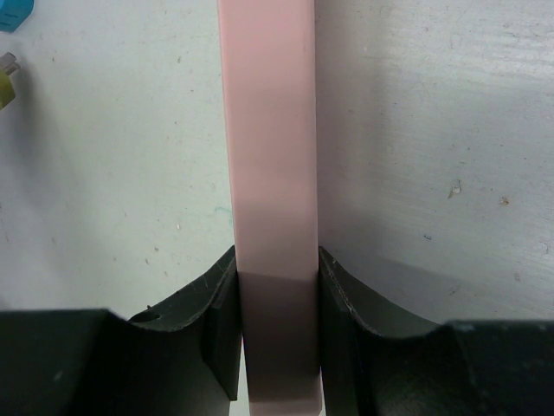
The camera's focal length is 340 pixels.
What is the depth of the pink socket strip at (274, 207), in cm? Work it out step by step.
Physical size ≈ 2.6 cm
Edges: (232, 209), (316, 206)
Size in pixels = sqrt((316 - 232)^2 + (209 - 206)^2) = 84 px
Distance from the camera = focal length * physical size / size in pixels = 340 * 2.6 / 84 = 10.5 cm
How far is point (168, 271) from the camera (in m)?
0.210
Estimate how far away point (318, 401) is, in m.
0.123
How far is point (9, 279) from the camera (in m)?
0.359
